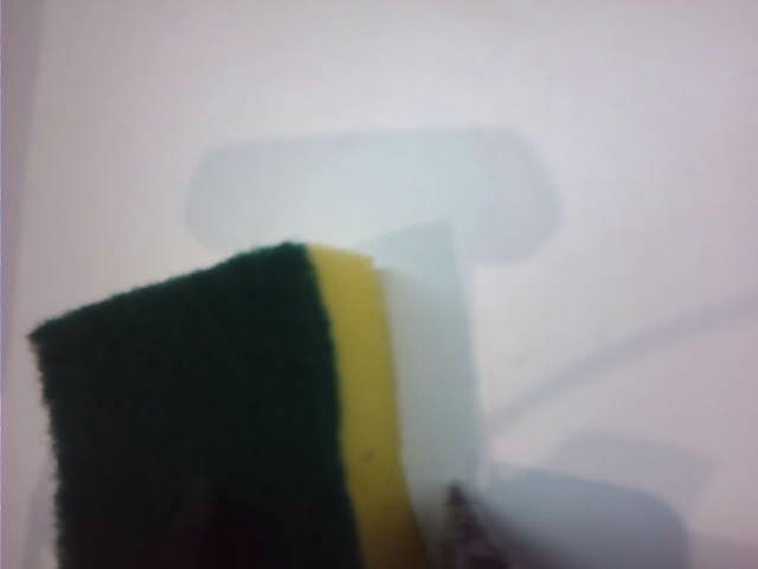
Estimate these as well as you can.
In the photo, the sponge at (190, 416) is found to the left of the gripper.
